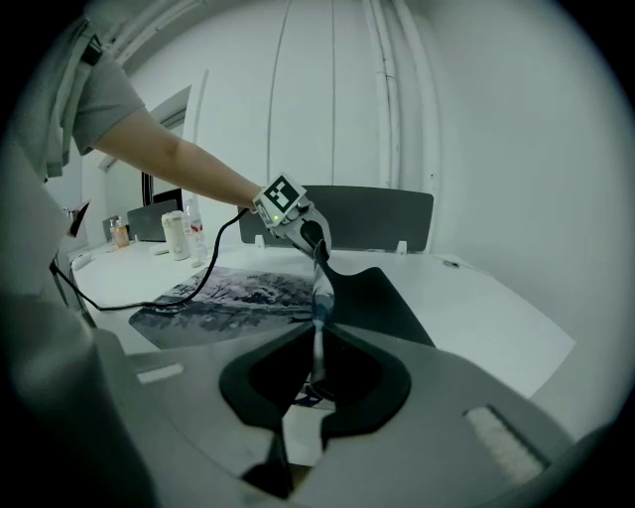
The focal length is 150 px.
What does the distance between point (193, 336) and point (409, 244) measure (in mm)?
697

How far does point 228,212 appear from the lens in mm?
691

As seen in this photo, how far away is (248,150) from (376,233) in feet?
2.285

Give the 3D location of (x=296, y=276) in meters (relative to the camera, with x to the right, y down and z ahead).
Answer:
(-0.066, 0.069, 0.395)

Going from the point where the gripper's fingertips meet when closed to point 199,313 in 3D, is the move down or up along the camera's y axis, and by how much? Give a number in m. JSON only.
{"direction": "down", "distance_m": 0.068}

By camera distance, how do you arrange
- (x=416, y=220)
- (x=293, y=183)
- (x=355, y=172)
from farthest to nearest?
(x=355, y=172), (x=416, y=220), (x=293, y=183)

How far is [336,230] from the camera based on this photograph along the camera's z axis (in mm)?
571

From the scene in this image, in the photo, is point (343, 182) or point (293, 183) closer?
point (293, 183)

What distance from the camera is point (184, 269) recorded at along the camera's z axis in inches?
15.69

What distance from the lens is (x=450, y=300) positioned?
0.286 meters

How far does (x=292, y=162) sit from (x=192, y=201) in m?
0.436

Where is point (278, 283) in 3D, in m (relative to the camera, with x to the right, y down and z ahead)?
(-0.105, 0.080, 0.358)

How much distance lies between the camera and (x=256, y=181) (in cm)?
64.2

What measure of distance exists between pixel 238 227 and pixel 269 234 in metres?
0.212

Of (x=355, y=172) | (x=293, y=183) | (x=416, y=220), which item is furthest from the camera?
(x=355, y=172)

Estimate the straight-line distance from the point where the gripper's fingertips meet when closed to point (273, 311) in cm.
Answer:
18.6

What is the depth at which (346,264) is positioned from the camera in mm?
477

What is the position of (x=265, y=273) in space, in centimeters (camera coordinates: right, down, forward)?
(-15.6, 6.4, 40.5)

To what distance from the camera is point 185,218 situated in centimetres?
40.6

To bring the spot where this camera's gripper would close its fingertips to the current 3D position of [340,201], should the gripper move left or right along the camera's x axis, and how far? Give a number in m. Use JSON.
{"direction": "right", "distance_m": 0.080}

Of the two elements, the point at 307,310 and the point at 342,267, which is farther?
the point at 342,267

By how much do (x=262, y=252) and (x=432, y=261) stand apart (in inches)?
26.11

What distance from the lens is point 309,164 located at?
0.609 meters

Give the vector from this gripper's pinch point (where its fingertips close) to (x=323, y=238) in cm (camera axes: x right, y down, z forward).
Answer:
(1.4, -7.9, 21.7)

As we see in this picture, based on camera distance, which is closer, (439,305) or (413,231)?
(439,305)

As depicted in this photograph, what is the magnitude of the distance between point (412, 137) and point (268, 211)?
730mm

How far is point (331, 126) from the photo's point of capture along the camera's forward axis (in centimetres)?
54.7
